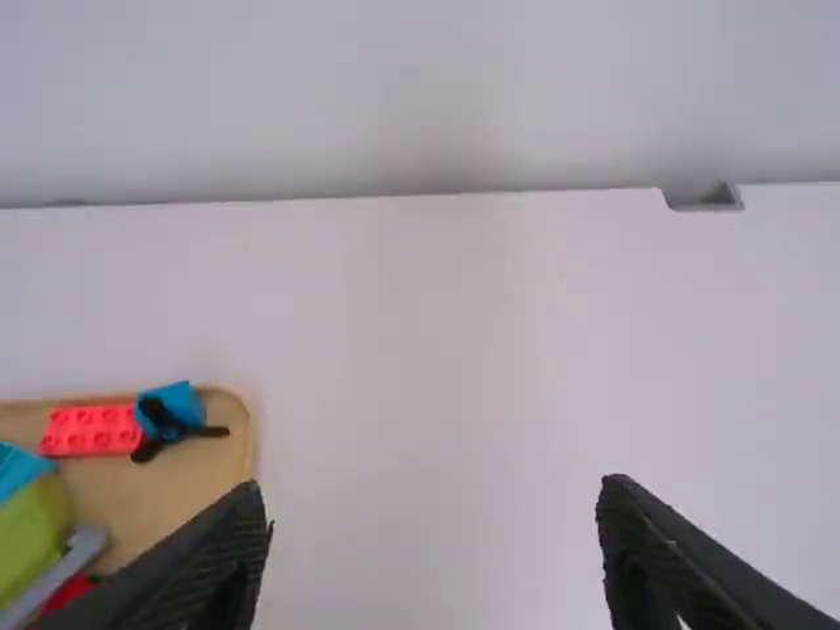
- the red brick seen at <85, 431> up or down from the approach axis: down
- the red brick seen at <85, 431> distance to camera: 32.2 cm
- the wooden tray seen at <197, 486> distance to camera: 31.1 cm
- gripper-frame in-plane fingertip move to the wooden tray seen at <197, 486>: 14.3 cm to the left; 15.5 cm down
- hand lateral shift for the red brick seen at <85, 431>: 22.0 cm to the left
